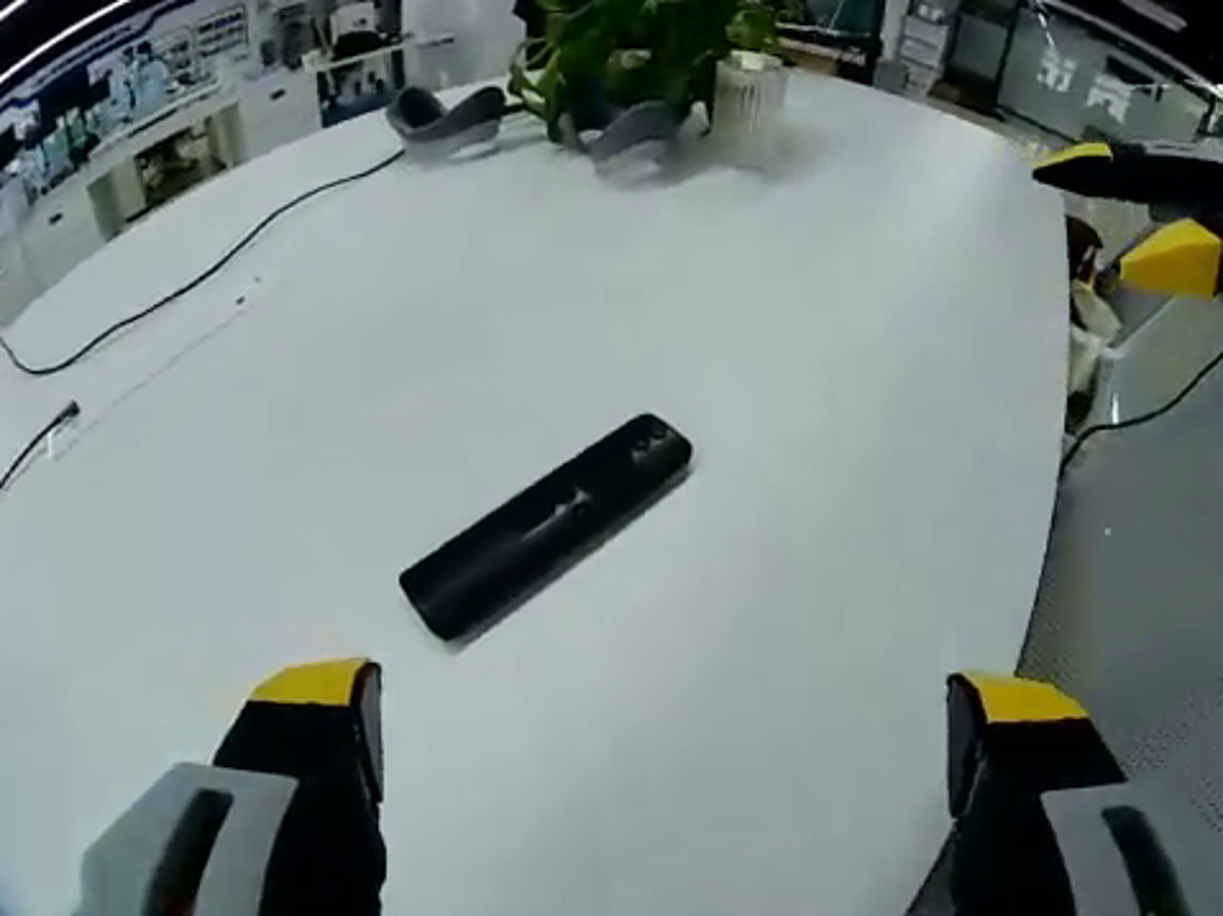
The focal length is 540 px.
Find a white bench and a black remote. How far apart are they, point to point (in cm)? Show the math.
White bench: pixel (853, 415), depth ≈ 30.7 cm
Black remote: pixel (546, 525), depth ≈ 22.7 cm
Offset in the image plane ≈ 16.8 cm
Depth offset = 30.7 - 22.7 = 8.0 cm
Straight-line distance = sqrt(offset in the image plane^2 + depth offset^2) = sqrt(16.8^2 + 8.0^2) = 18.6 cm
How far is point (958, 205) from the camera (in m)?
0.607
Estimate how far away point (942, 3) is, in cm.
411.4
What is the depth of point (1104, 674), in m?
0.152
